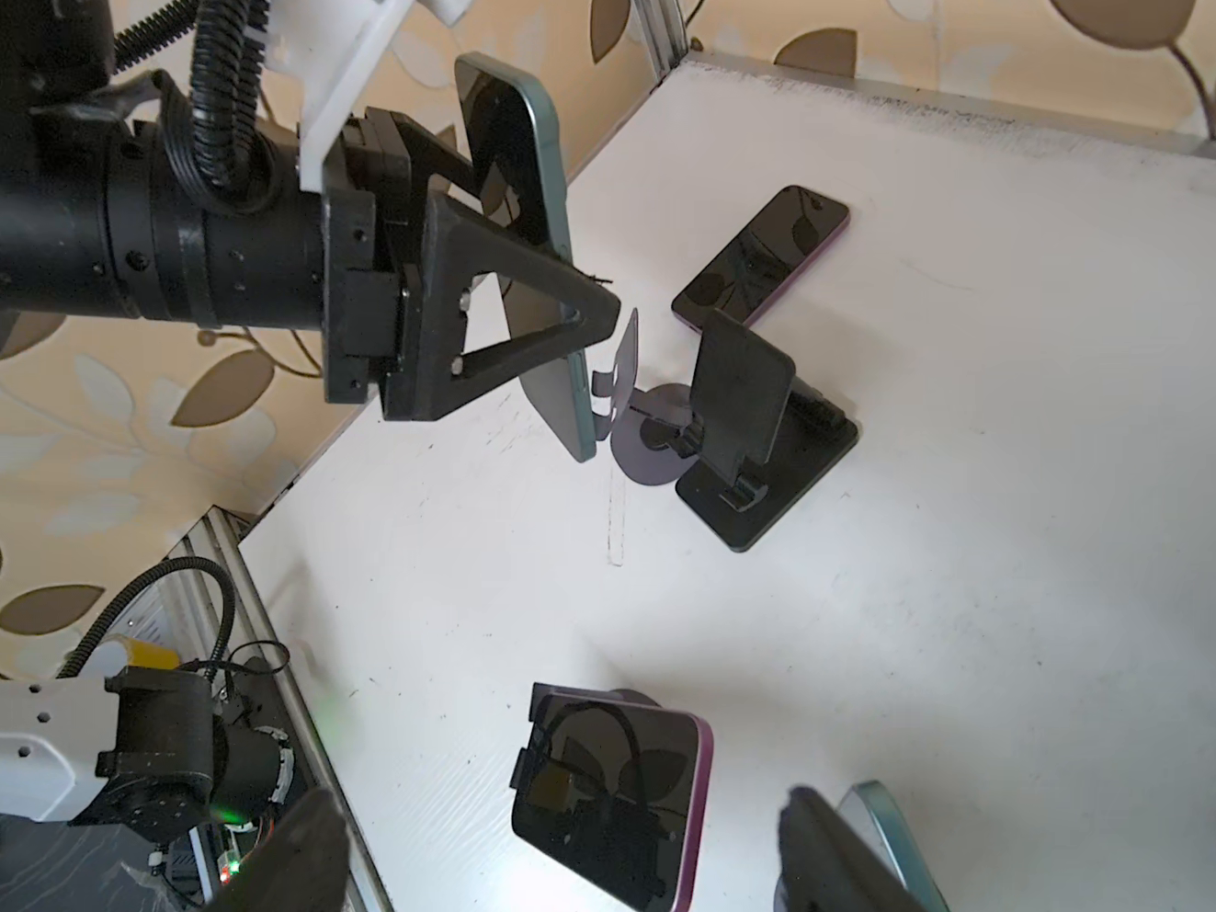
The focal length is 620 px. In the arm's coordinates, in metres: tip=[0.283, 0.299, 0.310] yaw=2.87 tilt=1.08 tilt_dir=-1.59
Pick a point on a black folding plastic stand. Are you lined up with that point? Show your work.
Black folding plastic stand: pixel (756, 429)
Where the gripper would land, going straight down: (795, 873)
Offset right in the image ~ 0.027 m (measured in the arm's xy plane; from this camera angle, the point appears left of the landing spot)
Offset up in the image ~ 0.204 m
Image right, in the arm's axes = (cos(yaw), sin(yaw)) = (cos(2.87), sin(2.87)) = (-0.963, 0.268)
Image up, in the arm's axes = (-sin(yaw), cos(yaw)) = (-0.268, -0.963)
Move = offset right * image right + offset up * image up = 0.027 * (-0.963, 0.268) + 0.204 * (-0.268, -0.963) = (-0.081, -0.189) m
Target = tip + move = (0.283, 0.299) + (-0.081, -0.189) = (0.202, 0.110) m
Length of the move = sqrt((-0.081)**2 + (-0.189)**2) = 0.206 m
Lined up (within 0.02 m)? 0.206 >= 0.02, so no
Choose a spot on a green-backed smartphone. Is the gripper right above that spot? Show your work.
Green-backed smartphone: pixel (554, 397)
Where the gripper would land, going straight down: (795, 873)
Offset right in the image ~ -0.045 m
Offset up in the image ~ 0.163 m
Image right, in the arm's axes = (cos(yaw), sin(yaw)) = (cos(2.87), sin(2.87)) = (-0.963, 0.268)
Image up, in the arm's axes = (-sin(yaw), cos(yaw)) = (-0.268, -0.963)
Move = offset right * image right + offset up * image up = -0.045 * (-0.963, 0.268) + 0.163 * (-0.268, -0.963) = (0.000, -0.169) m
Target = tip + move = (0.283, 0.299) + (0.000, -0.169) = (0.283, 0.130) m
Length of the move = sqrt(0.000**2 + (-0.169)**2) = 0.169 m
Lined up (within 0.02 m)? 0.169 >= 0.02, so no
